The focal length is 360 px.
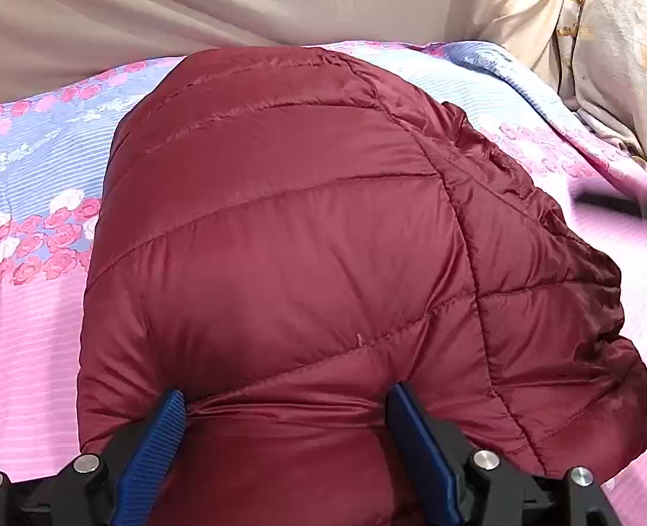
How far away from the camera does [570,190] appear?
0.35m

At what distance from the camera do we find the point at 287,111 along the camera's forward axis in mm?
161

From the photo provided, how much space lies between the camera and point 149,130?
16.4 cm

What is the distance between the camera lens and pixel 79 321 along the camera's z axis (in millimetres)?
189

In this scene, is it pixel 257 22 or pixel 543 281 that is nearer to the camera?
pixel 543 281

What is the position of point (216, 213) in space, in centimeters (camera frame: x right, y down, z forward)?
(-3.9, -1.9, 12.9)

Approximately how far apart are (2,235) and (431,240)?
0.34m

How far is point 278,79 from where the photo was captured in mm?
175

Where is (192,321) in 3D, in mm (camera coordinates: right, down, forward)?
(-43, 19, 113)

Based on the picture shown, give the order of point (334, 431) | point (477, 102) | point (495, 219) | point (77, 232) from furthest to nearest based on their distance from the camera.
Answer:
point (477, 102) > point (77, 232) > point (495, 219) > point (334, 431)

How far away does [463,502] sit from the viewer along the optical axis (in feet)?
0.21

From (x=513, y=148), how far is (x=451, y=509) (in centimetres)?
43.4

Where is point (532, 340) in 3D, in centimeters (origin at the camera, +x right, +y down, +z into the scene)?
(9.7, 3.2, 14.5)

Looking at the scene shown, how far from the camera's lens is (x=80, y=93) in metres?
0.39

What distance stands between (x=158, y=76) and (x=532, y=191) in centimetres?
44.8

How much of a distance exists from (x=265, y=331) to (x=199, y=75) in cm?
15.3

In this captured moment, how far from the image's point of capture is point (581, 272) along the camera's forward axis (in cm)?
16.7

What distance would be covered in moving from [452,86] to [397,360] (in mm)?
476

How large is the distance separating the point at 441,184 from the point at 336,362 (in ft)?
0.30

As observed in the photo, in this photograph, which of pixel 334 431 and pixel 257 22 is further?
pixel 257 22

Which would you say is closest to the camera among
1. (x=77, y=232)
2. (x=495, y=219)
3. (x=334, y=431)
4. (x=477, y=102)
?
(x=334, y=431)

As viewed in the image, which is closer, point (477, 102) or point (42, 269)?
point (42, 269)

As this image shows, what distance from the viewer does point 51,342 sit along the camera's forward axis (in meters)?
0.18
